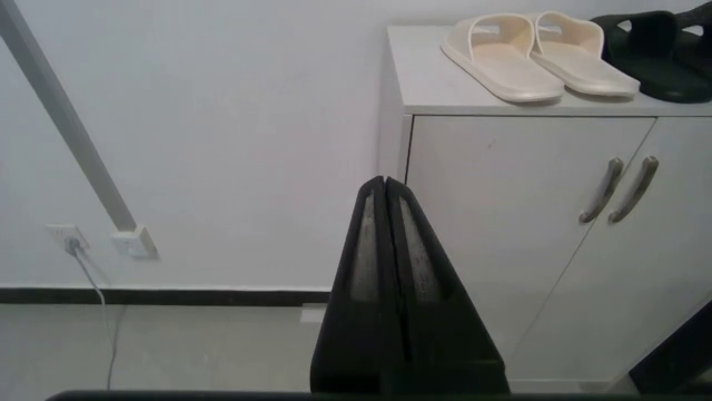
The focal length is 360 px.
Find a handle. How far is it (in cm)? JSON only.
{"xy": [651, 163], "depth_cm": 36.0}
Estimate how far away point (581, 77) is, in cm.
32.9
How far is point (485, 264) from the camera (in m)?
0.466
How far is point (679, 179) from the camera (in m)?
0.385
